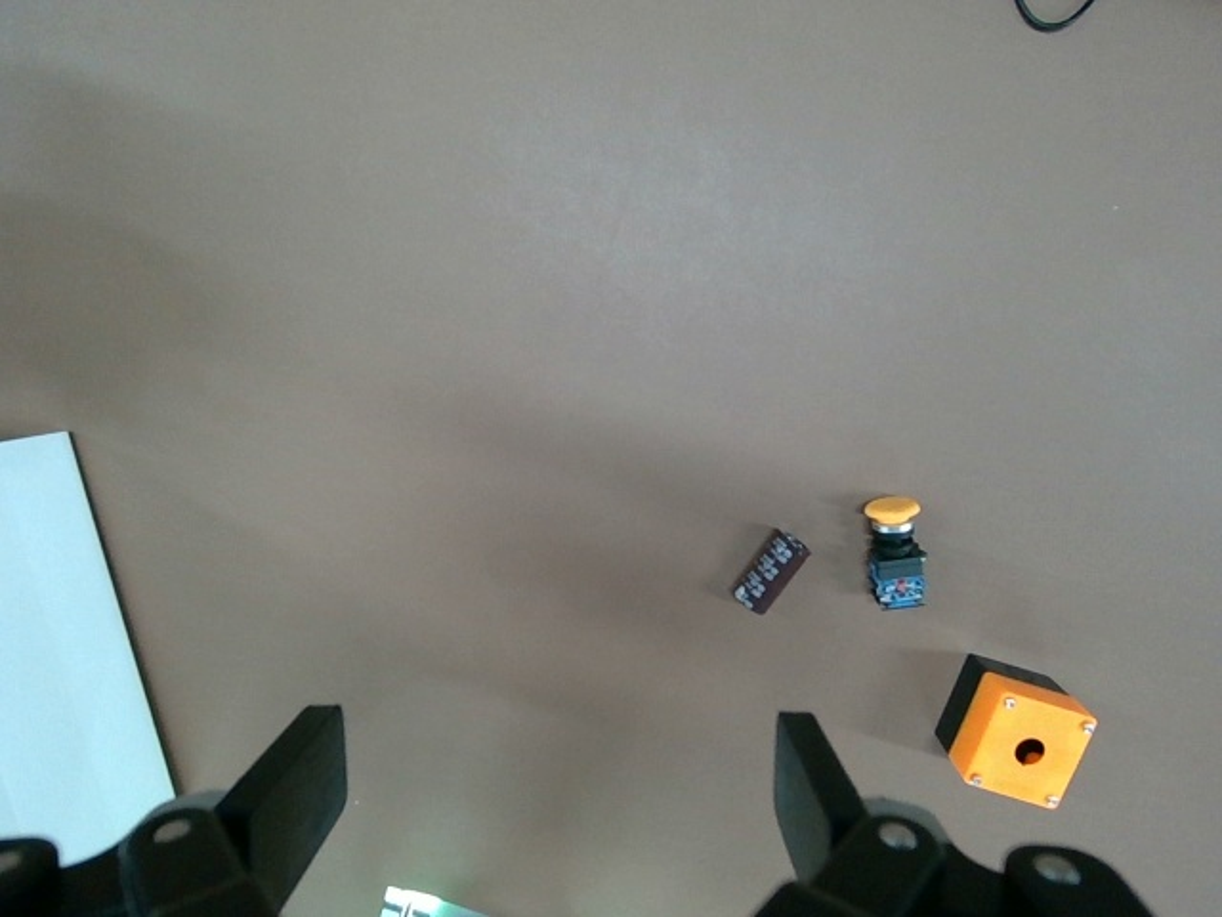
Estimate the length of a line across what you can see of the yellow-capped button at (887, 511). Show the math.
Actual size ≈ 3.7 cm
Endpoints: (865, 511), (919, 511)
Apparent size = 919 − 865 = 54 px
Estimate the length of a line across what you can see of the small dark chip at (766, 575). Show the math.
Actual size ≈ 6.5 cm
Endpoints: (745, 606), (795, 536)
Apparent size = √((795 − 745)² + (606 − 536)²) = 86 px
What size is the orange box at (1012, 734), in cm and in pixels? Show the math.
Actual size ≈ 9.6 cm
Endpoints: (988, 790), (1039, 674)
Apparent size = √((1039 − 988)² + (790 − 674)²) = 127 px
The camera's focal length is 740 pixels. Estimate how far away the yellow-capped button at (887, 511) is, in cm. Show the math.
Depth = focal length × actual size ÷ apparent size = 740 × 3.7 ÷ 54 = 50.7 cm
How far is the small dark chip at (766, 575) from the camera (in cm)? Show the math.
Depth = focal length × actual size ÷ apparent size = 740 × 6.5 ÷ 86 = 55.9 cm
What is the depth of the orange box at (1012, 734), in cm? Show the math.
Depth = focal length × actual size ÷ apparent size = 740 × 9.6 ÷ 127 = 55.9 cm
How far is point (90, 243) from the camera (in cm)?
56.3
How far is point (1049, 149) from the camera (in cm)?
50.9
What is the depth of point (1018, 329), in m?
0.533
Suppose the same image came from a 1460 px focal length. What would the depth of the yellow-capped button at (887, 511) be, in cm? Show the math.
Depth = focal length × actual size ÷ apparent size = 1460 × 3.7 ÷ 54 = 100.0 cm
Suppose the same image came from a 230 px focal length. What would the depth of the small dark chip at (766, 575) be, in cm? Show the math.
Depth = focal length × actual size ÷ apparent size = 230 × 6.5 ÷ 86 = 17.4 cm
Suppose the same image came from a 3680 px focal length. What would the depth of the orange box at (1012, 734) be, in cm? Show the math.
Depth = focal length × actual size ÷ apparent size = 3680 × 9.6 ÷ 127 = 278.2 cm
